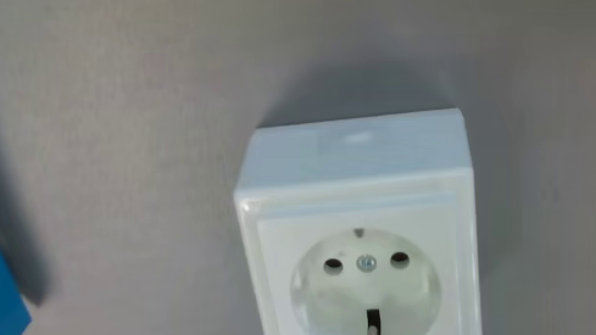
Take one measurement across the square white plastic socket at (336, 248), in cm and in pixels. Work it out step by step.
Actual span ~ 5.9 cm
Opposite edges: (248, 257), (475, 236)
Span in the image = sqrt((475 - 248)**2 + (257 - 236)**2) = 228 px
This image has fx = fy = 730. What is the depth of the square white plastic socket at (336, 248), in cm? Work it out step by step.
Distance from the camera = focal length * actual span / span in the image = 730 * 5.9 / 228 = 18.9 cm
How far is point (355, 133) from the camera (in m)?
0.21
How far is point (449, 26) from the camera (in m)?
0.21
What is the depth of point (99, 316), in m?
0.25
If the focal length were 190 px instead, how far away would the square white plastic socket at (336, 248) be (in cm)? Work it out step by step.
Distance from the camera = focal length * actual span / span in the image = 190 * 5.9 / 228 = 4.9 cm
